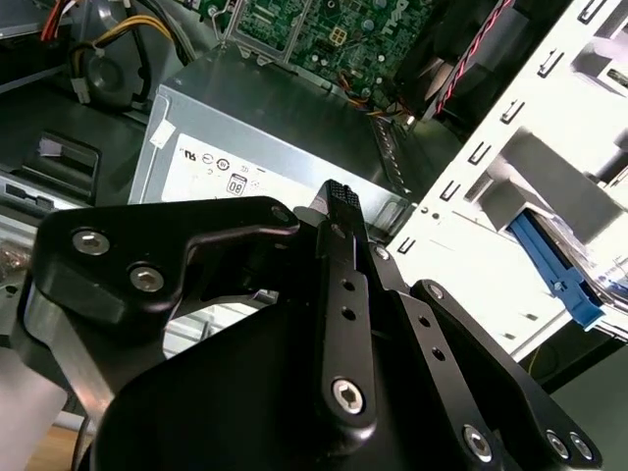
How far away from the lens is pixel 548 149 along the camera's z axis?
31.6 centimetres

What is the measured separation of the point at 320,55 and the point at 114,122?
182 mm

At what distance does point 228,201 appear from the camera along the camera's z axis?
4.22 inches

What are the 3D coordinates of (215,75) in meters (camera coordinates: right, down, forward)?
(-0.056, -0.092, 0.224)

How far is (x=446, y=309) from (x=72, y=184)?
204mm

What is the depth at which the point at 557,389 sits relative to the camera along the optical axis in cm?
185.9

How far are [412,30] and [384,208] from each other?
0.530 feet

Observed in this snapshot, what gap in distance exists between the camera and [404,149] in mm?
282

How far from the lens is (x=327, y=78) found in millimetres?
309

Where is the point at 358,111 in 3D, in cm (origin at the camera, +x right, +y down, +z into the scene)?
(3.7, -9.8, 31.0)

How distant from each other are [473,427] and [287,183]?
158 millimetres

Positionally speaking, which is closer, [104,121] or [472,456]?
[472,456]

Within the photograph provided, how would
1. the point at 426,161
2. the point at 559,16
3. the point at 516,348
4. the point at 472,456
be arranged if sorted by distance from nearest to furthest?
the point at 472,456 < the point at 559,16 < the point at 426,161 < the point at 516,348

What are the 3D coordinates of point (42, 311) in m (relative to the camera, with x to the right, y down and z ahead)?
(-0.051, 0.015, 0.072)

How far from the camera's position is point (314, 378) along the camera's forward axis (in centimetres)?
6.5

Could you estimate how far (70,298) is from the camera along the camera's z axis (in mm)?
68

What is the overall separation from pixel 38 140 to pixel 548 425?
242 mm

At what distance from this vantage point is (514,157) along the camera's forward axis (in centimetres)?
35.2

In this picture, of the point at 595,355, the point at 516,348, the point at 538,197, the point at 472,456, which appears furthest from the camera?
the point at 595,355

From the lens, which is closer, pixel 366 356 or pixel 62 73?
pixel 366 356

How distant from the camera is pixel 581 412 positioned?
1.745 metres

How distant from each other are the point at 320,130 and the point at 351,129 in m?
0.040

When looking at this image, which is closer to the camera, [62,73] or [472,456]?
[472,456]
